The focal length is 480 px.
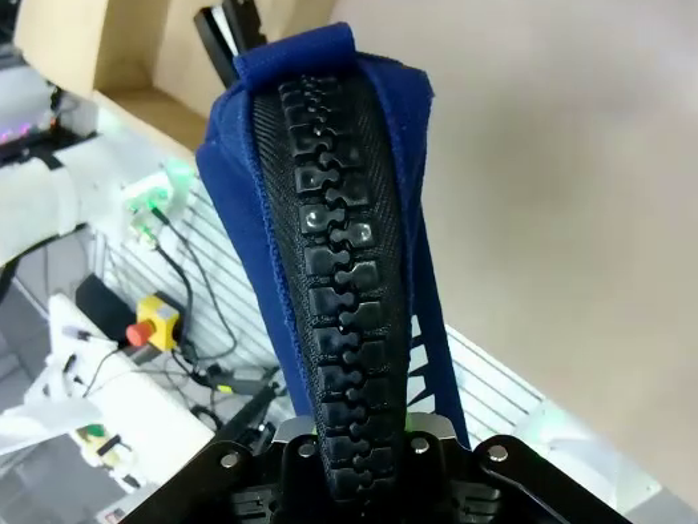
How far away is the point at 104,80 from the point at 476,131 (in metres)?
0.35

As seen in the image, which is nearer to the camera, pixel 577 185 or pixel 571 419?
pixel 577 185

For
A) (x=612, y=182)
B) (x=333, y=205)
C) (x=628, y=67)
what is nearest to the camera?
(x=333, y=205)

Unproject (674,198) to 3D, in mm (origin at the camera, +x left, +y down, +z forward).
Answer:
(-247, -49, 308)

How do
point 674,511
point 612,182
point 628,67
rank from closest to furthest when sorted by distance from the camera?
point 628,67 < point 612,182 < point 674,511

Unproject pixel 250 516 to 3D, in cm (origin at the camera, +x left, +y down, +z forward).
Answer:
(2.3, 5.9, 10.0)

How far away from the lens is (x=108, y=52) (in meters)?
0.40

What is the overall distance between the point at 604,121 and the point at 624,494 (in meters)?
0.37

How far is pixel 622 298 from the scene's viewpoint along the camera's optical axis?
0.35 metres

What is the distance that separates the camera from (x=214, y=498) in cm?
9.5

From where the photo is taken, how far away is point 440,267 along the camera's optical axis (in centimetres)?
41.3

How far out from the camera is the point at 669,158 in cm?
30.1

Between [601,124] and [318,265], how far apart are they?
320mm

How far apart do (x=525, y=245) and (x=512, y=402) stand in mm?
156

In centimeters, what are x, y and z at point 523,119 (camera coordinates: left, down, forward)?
(-13.2, -10.9, 34.1)

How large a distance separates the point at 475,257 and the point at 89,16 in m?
0.42

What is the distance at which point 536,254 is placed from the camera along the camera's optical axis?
1.225ft

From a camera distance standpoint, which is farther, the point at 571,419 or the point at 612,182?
the point at 571,419

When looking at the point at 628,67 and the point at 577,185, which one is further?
the point at 577,185

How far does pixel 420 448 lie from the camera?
10.6 cm

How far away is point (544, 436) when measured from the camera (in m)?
0.42

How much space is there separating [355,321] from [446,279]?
340 millimetres

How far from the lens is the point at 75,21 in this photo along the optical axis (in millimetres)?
384
